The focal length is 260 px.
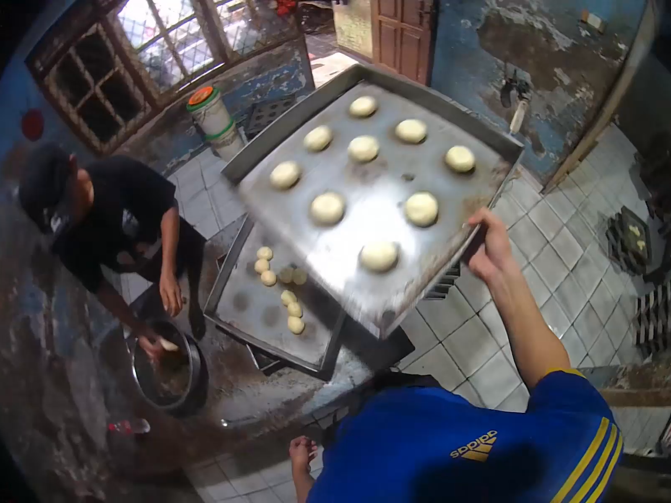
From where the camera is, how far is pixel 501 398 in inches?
48.42

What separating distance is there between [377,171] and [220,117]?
1.910 metres

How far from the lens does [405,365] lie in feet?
4.484

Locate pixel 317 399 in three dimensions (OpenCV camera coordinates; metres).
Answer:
(-0.066, 0.468, 0.734)

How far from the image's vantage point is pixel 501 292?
1.109 feet

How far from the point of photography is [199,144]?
6.987 feet

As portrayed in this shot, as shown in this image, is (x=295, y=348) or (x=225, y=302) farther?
(x=225, y=302)

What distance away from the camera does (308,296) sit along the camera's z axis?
804 mm

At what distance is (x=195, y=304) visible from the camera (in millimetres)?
917

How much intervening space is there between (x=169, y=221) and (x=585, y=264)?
268.6cm

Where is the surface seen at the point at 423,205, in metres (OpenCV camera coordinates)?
(0.142, -0.076, 0.403)

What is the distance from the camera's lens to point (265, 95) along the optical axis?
2089mm

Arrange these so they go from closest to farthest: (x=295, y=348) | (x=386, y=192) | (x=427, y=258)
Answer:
(x=427, y=258) < (x=386, y=192) < (x=295, y=348)

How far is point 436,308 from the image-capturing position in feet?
4.753

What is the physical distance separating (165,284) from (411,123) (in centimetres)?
80.1

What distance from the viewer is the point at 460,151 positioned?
1.417ft

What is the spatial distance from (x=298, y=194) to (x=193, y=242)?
863 mm

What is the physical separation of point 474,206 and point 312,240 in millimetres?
299

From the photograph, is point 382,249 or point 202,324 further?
point 202,324

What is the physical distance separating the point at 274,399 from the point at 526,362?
29.21 inches

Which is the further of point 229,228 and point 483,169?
point 229,228

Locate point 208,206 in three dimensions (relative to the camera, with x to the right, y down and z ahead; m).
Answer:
(-1.128, -0.397, 2.093)

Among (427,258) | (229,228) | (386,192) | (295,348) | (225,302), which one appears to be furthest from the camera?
(229,228)
